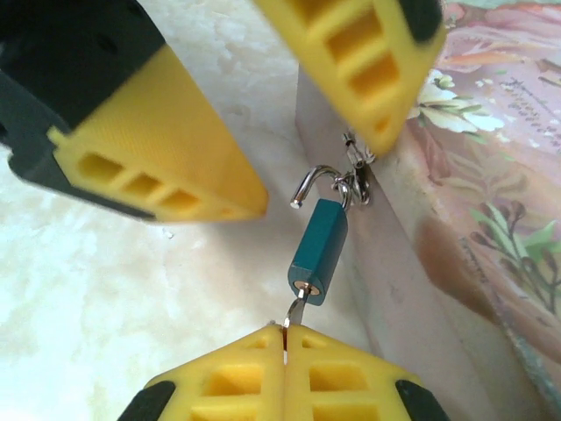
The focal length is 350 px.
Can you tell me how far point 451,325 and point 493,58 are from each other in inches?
4.10

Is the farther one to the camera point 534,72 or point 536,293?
point 534,72

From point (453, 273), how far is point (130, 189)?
8.2cm

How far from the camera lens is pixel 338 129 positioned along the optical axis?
0.460 feet

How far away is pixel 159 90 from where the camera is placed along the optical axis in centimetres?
9.6

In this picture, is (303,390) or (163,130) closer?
(303,390)

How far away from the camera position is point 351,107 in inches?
2.78

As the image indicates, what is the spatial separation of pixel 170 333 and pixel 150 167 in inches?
3.47

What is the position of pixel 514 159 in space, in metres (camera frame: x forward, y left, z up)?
(0.094, -0.065, 0.015)

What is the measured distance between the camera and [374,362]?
7.0cm

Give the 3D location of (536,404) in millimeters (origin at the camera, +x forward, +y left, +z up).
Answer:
(64, -47, -35)

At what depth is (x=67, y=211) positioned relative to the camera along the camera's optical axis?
0.599ft

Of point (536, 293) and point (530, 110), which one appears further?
point (530, 110)

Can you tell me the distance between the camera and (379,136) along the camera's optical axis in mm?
82

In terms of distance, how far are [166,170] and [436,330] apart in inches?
3.21

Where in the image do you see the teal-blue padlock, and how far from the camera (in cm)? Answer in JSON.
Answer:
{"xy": [317, 250], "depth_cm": 9.8}

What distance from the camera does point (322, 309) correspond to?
0.154m

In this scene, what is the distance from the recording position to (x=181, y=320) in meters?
0.148

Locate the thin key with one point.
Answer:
(295,309)
